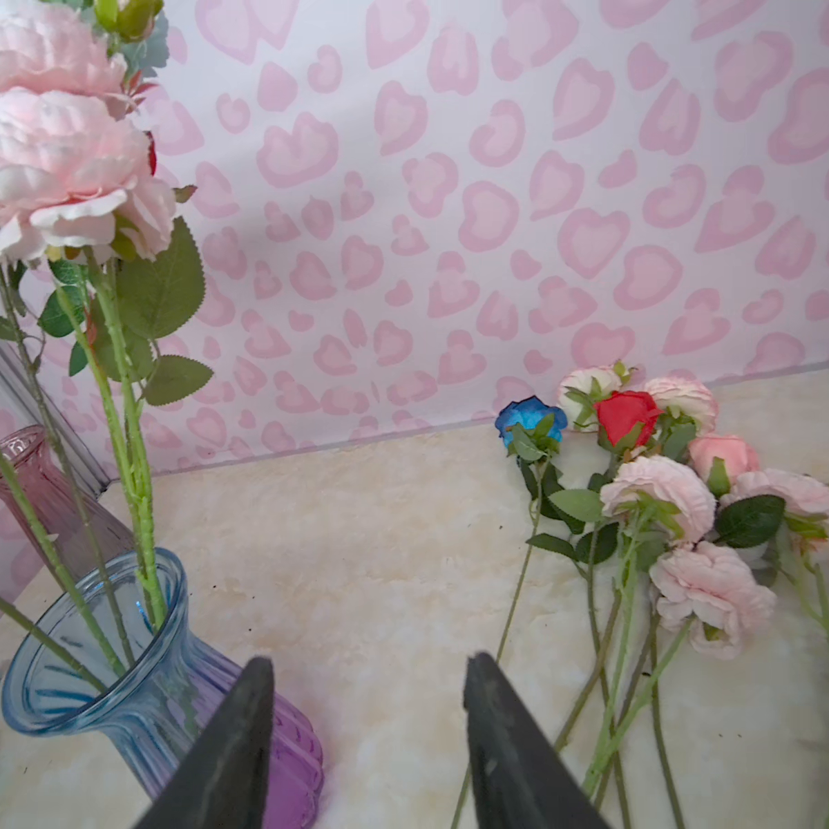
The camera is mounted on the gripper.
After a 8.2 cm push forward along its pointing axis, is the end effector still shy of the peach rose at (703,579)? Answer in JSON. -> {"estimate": true}
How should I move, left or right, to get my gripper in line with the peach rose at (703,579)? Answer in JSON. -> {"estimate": "right"}
